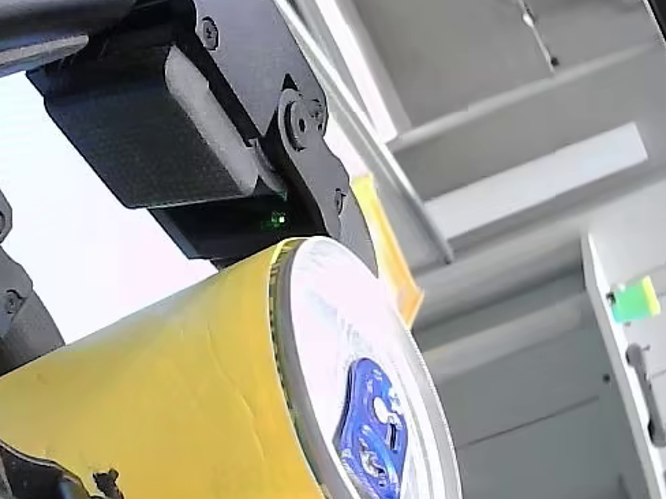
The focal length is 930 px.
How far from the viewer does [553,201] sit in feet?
8.447

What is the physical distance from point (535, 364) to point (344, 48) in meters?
1.004

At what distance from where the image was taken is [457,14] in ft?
8.377

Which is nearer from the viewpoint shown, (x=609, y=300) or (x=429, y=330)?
(x=609, y=300)

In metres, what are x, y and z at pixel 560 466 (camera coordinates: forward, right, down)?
(2.471, 0.659, 0.602)

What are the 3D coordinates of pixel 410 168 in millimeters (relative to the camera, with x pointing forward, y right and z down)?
(2671, 227, -237)

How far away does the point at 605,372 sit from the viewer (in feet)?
5.332

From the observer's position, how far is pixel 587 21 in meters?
2.449

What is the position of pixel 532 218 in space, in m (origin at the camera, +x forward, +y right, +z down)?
(2.572, 0.576, -0.093)

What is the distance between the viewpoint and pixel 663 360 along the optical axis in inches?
91.95

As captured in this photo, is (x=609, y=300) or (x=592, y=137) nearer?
(x=609, y=300)

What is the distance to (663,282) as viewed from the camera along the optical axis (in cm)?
184.3

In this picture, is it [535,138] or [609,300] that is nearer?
[609,300]

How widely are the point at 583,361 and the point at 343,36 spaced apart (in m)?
1.114

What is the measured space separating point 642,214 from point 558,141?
0.366 meters

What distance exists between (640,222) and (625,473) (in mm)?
862

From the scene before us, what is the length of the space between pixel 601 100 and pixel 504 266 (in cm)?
58.2

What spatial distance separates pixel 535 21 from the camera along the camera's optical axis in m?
2.494

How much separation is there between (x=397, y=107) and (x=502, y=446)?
1011mm

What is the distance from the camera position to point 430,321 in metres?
2.454

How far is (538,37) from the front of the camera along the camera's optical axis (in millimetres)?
2493
